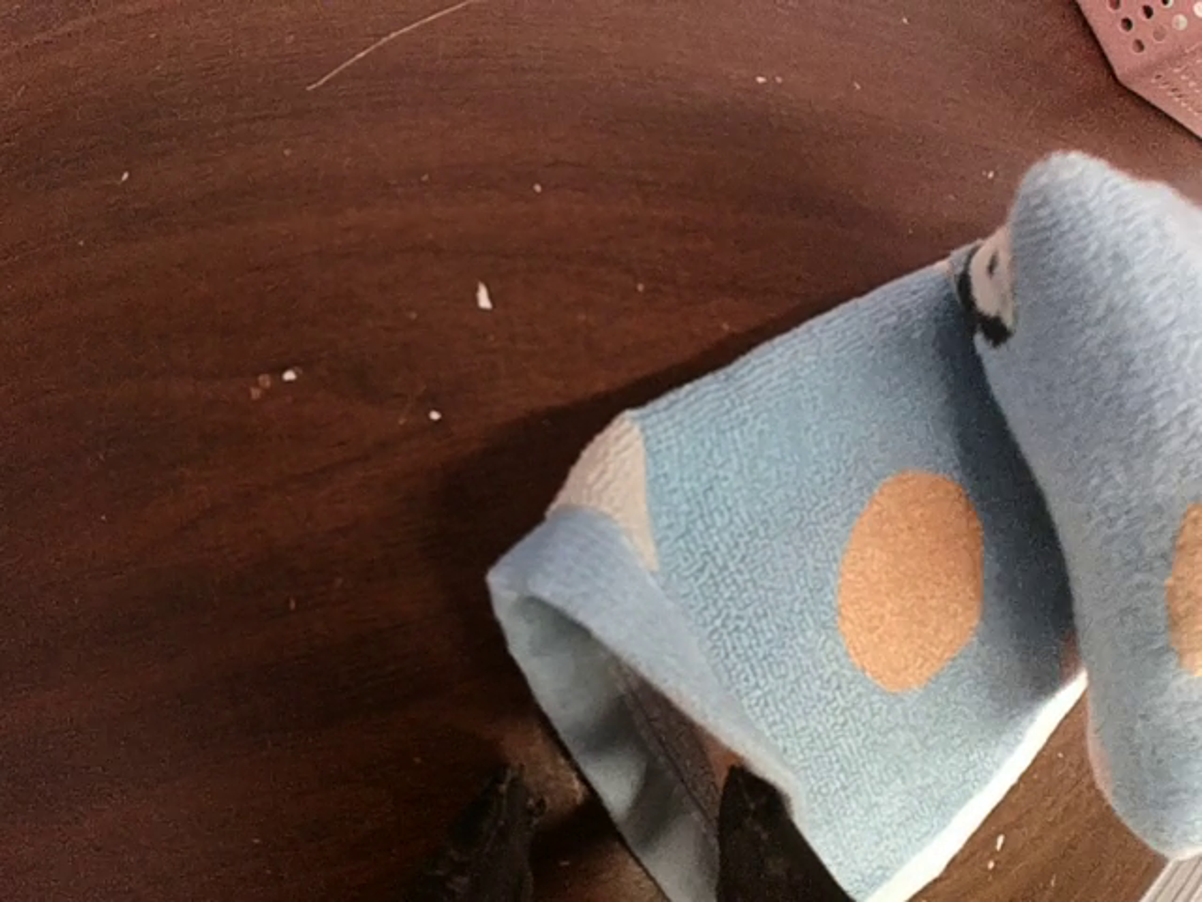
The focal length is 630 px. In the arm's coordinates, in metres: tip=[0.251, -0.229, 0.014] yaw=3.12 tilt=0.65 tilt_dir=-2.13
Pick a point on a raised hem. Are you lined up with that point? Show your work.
Raised hem: pixel (601, 733)
Spot straight below the gripper: (619, 795)
Gap right in the image ~ -0.003 m
Gap up in the image ~ 0.012 m
Image right, in the arm's axes = (cos(yaw), sin(yaw)) = (cos(3.12), sin(3.12)) = (-1.000, 0.022)
Image up, in the arm's axes = (-sin(yaw), cos(yaw)) = (-0.022, -1.000)
Move = gap right * image right + gap up * image up = -0.003 * (-1.000, 0.022) + 0.012 * (-0.022, -1.000) = (0.003, -0.012) m
New position = tip + move = (0.251, -0.229) + (0.003, -0.012) = (0.254, -0.241) m
Distance to move = sqrt(0.003**2 + (-0.012)**2) = 0.012 m
Lined up (within 0.02 m)? 0.012 < 0.02, so yes
